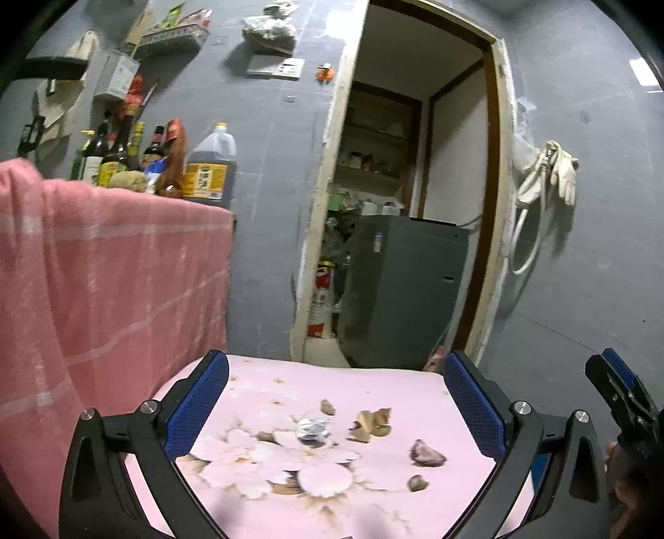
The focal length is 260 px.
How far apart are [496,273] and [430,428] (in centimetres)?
80.0

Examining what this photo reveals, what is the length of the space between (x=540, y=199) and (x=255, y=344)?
1130 mm

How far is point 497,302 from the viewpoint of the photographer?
872mm

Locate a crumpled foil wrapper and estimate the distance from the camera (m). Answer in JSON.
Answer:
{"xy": [311, 429], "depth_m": 0.255}

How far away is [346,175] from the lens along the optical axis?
6.357ft

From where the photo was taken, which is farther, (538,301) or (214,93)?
(538,301)

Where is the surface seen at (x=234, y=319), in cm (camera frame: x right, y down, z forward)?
(-30.0, 12.0, 72.6)

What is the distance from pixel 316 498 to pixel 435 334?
127.2cm

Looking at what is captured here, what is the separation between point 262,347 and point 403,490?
2.150 feet

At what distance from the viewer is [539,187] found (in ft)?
2.134

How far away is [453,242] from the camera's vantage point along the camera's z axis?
121.9 centimetres

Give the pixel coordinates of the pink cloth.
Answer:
(373,510)

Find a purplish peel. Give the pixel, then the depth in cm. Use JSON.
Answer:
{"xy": [427, 452], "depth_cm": 22.3}

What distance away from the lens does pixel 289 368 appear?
1.285 feet

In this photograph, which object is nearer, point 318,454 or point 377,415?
point 318,454

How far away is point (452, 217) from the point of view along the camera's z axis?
1455 mm

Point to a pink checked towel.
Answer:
(108,290)

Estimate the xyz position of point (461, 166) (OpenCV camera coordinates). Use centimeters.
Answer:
(81.5, -72.3, 136.8)

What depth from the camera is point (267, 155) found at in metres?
0.650

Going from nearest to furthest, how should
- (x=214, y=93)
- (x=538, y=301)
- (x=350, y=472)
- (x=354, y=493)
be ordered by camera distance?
1. (x=354, y=493)
2. (x=350, y=472)
3. (x=214, y=93)
4. (x=538, y=301)

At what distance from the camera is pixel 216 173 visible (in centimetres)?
56.2

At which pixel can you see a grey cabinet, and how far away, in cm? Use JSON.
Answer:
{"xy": [402, 290], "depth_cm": 119.7}
